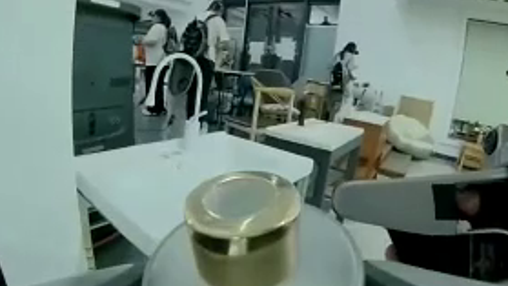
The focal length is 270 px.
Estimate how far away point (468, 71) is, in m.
3.972
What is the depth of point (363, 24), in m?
4.669
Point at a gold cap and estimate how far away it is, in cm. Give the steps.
Location: (244, 214)
Edge pixels: (190, 232), (295, 232)
Size in pixels = 295 − 190 = 105 px
Physical size ≈ 2.4 cm
Depth = focal length × physical size ÷ size in pixels = 270 × 2.4 ÷ 105 = 6.2 cm
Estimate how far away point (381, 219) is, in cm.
15.1
